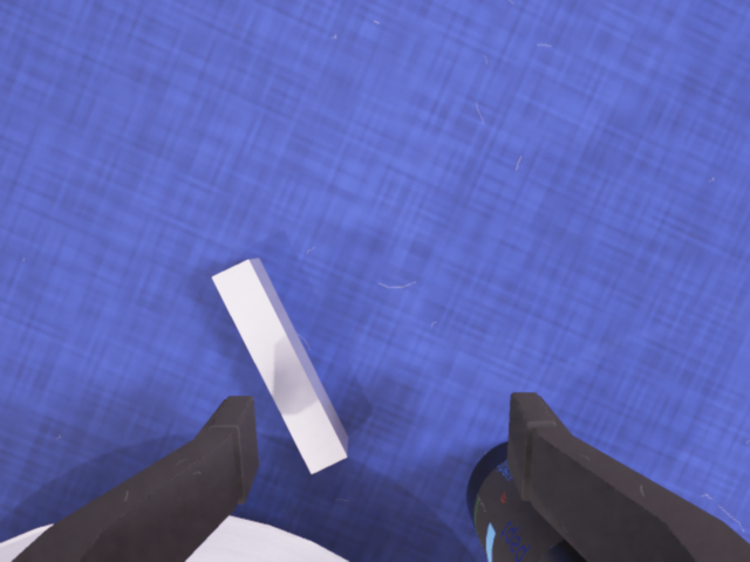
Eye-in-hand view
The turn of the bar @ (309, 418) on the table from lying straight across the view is 64 deg.
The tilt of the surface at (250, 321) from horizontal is 0 deg.
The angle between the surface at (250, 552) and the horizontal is 35 deg.
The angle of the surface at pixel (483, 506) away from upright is 0 deg.
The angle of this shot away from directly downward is 5 deg.
